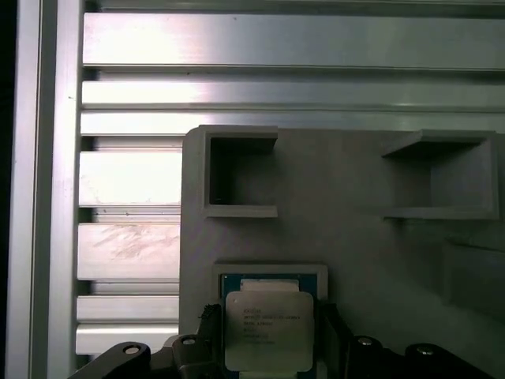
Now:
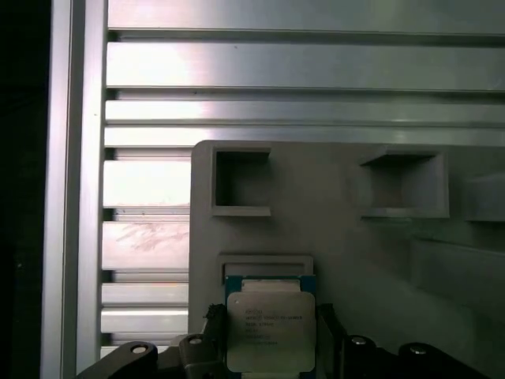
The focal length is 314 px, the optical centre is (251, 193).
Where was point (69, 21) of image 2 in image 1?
out of view
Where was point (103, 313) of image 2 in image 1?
[79, 330]
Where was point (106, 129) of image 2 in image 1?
[82, 114]
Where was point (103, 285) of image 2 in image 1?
[79, 298]
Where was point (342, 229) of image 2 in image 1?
[361, 232]
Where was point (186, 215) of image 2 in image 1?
[177, 215]
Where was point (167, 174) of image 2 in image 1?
[154, 167]
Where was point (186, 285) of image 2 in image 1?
[176, 298]
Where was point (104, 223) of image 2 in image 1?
[80, 225]
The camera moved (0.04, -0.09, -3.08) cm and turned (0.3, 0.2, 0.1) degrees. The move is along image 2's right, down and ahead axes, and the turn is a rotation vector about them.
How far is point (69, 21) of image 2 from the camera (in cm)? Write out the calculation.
Same point in image 1: out of view, so can't triangulate
Depth by eye ≈ 20.8 cm
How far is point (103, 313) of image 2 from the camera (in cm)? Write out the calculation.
Same point in image 1: (79, 330)
Lens distortion: small
With the camera's turn undone = (79, 330) rotated by (-0.3, -0.2, -0.1) degrees = (77, 333)
Shift in x = 77 - 103 = -26 px
Pixels from centre = 77 - 251 = -174 px
Depth = (focal length × move right - pixels from centre × move ahead) / shift = (314 × 0.04 - (-174) × (-3.08)) / (-26) = (12.56 - 535.92) / (-26) = -523.36 / (-26) = 20.1 cm
